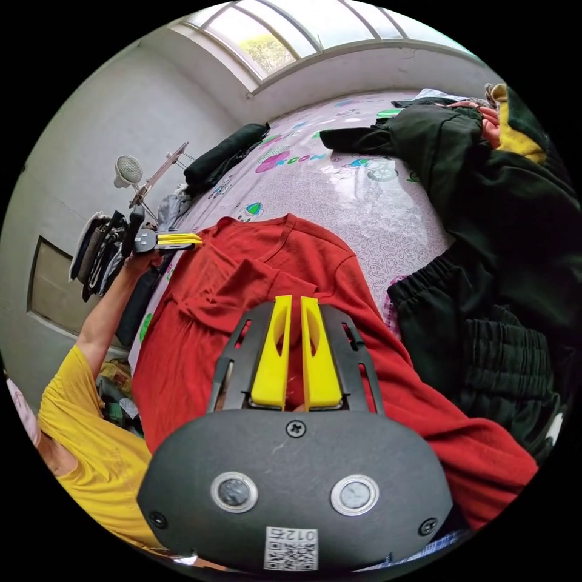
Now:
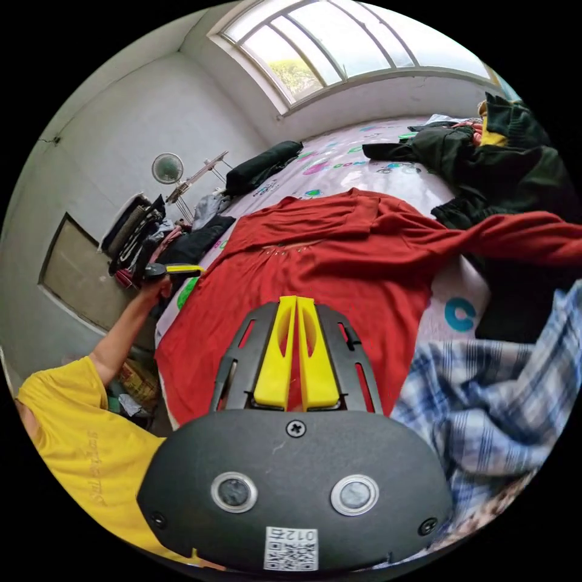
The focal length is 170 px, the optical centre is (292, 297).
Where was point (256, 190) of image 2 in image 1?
[212, 188]
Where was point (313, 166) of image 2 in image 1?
[268, 158]
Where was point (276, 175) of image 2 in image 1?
[234, 169]
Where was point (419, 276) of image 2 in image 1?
hidden
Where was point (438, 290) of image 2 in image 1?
hidden
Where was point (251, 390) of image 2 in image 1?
on the gripper
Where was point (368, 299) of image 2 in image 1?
hidden
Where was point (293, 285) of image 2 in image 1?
[209, 370]
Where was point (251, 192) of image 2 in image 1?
[208, 191]
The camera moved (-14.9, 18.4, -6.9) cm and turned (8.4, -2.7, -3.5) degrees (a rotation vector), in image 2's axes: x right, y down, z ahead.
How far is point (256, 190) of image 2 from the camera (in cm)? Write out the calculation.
Match in image 1: (212, 188)
Lens distortion: too large to triangulate
Depth by eye: about 101.4 cm
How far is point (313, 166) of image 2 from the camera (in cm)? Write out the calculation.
Match in image 1: (268, 158)
Lens distortion: too large to triangulate
Depth by eye: about 75.2 cm
